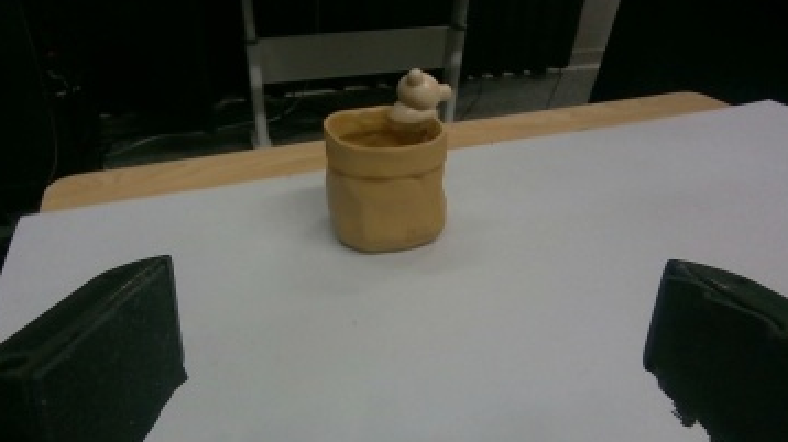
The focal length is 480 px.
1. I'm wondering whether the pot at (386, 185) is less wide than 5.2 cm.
no
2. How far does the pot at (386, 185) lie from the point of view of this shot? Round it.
29 cm
